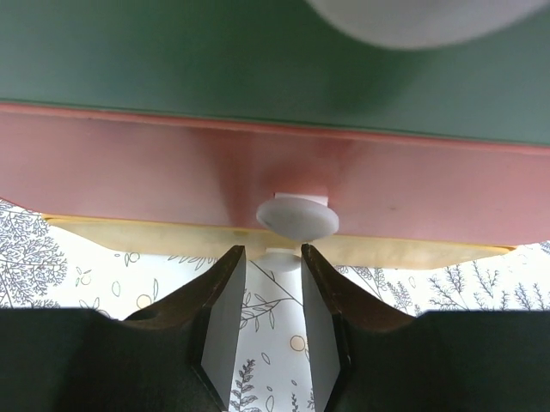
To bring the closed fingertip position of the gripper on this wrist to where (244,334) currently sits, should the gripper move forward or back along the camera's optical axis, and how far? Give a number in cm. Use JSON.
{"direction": "forward", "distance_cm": 3.6}

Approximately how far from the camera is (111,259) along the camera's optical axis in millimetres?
193

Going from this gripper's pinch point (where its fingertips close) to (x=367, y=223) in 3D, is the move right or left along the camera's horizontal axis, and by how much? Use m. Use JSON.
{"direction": "right", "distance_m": 0.034}

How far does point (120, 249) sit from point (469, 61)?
0.605 ft

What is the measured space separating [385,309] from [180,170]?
6.4cm

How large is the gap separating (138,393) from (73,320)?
0.062ft

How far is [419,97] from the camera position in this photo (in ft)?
0.202

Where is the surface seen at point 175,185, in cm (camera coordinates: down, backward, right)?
(-0.7, -10.3, -3.0)

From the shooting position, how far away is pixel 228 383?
0.103 metres

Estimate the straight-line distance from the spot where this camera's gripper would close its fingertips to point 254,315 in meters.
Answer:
0.057

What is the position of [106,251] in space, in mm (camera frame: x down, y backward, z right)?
(24, -194, -98)

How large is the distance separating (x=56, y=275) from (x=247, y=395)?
0.409 feet

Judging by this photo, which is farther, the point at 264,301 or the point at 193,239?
the point at 264,301

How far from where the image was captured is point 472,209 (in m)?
0.106

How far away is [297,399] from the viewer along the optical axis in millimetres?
177

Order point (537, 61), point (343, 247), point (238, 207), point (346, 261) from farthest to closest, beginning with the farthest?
1. point (346, 261)
2. point (343, 247)
3. point (238, 207)
4. point (537, 61)

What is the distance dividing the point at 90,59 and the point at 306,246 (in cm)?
10.0

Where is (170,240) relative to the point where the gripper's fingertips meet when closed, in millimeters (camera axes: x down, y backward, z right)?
(-4, -14, -49)

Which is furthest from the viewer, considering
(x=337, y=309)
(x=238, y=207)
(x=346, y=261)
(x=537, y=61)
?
(x=346, y=261)

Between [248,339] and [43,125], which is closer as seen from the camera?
[43,125]

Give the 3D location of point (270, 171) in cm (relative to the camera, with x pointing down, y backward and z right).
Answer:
(-1.0, -8.9, -0.1)

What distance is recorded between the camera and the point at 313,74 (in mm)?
59

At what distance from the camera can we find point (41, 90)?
0.069 meters

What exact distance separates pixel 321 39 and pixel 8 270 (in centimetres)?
21.5

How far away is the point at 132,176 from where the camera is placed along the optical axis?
0.099m

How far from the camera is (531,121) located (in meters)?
0.064

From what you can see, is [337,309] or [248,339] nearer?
[337,309]
